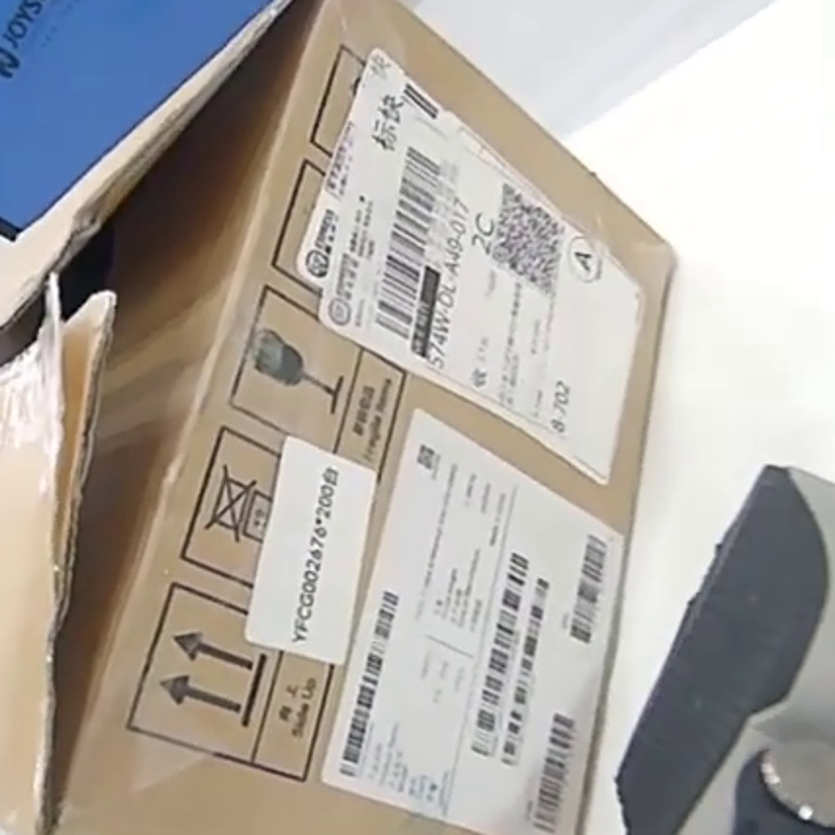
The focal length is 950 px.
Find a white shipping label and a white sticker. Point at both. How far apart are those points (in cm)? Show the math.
White shipping label: at (307, 575), depth: about 23.2 cm
White sticker: at (464, 718), depth: about 25.3 cm
Gap across the image: about 5.8 cm
Depth gap = 25.3 - 23.2 = 2.1 cm
Distance = sqrt(gap across the image^2 + depth gap^2) = sqrt(5.8^2 + 2.1^2) = 6.2 cm
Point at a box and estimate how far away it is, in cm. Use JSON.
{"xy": [229, 540], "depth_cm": 22.2}
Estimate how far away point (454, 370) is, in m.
0.264
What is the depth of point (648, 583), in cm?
29.0
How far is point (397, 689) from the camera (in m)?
0.243
